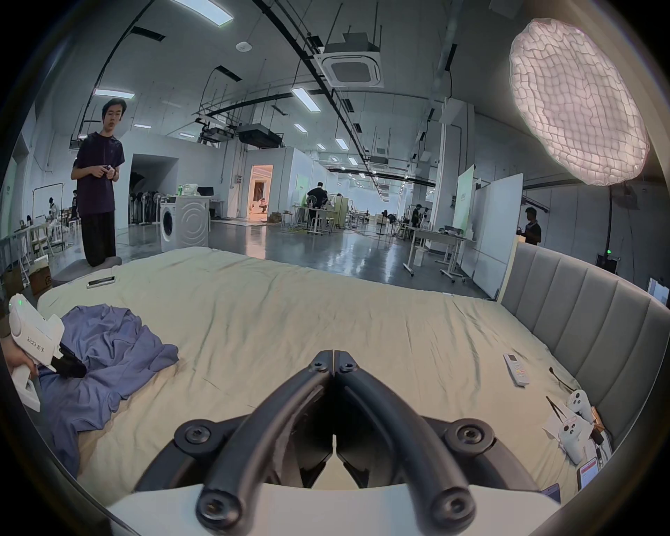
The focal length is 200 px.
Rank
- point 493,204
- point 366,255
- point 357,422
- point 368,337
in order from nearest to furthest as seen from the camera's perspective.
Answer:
point 357,422 → point 368,337 → point 493,204 → point 366,255

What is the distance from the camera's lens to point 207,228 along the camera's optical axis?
2.446 m

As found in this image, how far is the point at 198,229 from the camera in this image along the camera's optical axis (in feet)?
7.523

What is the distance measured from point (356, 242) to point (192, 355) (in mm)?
5042

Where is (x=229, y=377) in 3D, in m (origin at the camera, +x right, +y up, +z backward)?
(-0.202, -0.208, -0.307)

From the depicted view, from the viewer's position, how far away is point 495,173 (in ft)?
15.514

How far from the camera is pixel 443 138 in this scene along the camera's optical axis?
456.2 cm

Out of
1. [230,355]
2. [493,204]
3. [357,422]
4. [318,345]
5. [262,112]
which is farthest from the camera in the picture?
[262,112]

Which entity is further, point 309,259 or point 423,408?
point 309,259

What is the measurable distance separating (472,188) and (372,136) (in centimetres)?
511.6

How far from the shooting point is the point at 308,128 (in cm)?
628.6

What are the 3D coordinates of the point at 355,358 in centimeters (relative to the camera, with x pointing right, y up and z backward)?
(4.7, -20.7, -42.5)

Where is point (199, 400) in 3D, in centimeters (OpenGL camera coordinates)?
(-23.4, -22.6, -23.7)

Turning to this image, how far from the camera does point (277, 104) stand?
5252mm

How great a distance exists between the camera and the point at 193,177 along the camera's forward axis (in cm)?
548.1

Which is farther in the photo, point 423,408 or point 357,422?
point 423,408

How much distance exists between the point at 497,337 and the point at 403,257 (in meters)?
3.899

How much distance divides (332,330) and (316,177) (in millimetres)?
7502

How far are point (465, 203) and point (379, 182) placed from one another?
3.851 m

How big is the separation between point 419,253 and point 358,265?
1275 millimetres

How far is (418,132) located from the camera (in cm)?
575.7

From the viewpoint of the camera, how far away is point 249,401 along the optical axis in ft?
0.885

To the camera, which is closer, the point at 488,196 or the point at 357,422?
the point at 357,422
